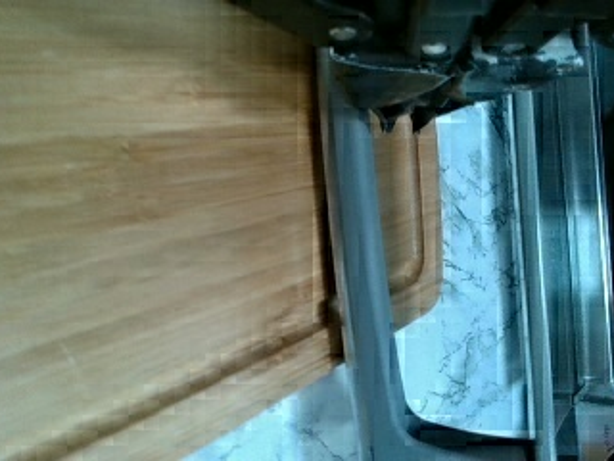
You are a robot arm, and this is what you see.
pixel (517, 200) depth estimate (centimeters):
35.2
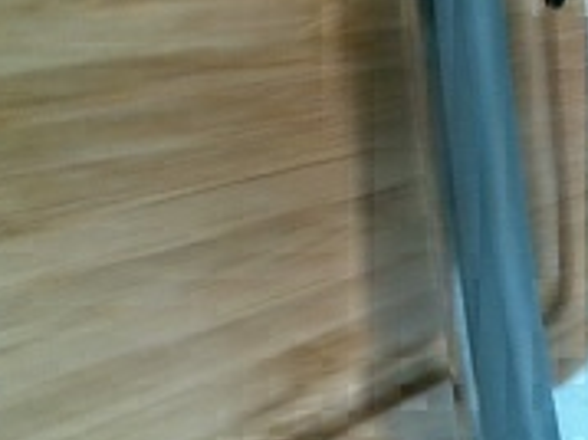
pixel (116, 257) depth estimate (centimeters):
15.2
